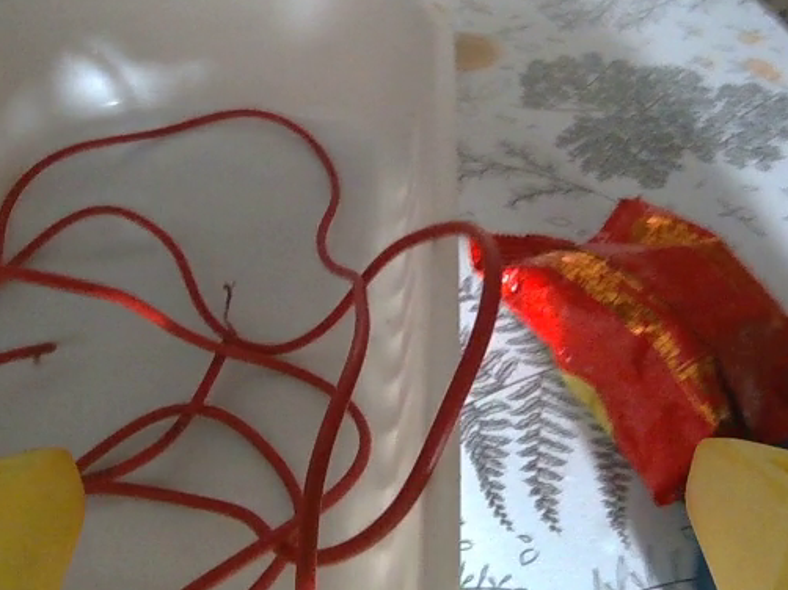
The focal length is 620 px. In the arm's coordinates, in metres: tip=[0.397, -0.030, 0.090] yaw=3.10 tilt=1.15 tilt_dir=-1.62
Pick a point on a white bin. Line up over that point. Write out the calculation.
White bin: at (186, 24)
Going straight down, the gripper lands at: (384, 505)
Error right in the image ≈ -0.070 m
Error up in the image ≈ 0.178 m
Image right, in the arm's axes = (cos(yaw), sin(yaw)) = (cos(3.10), sin(3.10)) = (-0.999, 0.042)
Image up, in the arm's axes = (-sin(yaw), cos(yaw)) = (-0.042, -0.999)
Move = error right × image right + error up × image up = -0.070 × (-0.999, 0.042) + 0.178 × (-0.042, -0.999) = (0.062, -0.181) m
Target = tip + move = (0.397, -0.030) + (0.062, -0.181) = (0.459, -0.211) m
Distance to move = √(0.062² + (-0.181)²) = 0.191 m
Lined up before moving (within 0.02 m)? 0.191 ≥ 0.02, so no
